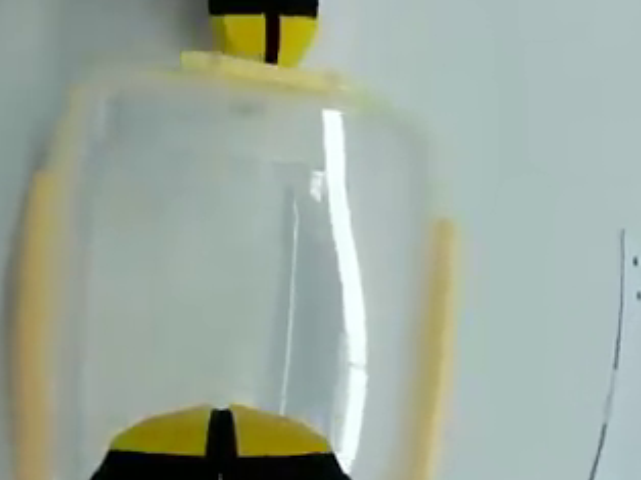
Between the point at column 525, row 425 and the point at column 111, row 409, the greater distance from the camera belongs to the point at column 525, row 425.
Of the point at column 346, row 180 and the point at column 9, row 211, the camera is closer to the point at column 9, row 211.
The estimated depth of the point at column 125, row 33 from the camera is 18.6 cm.
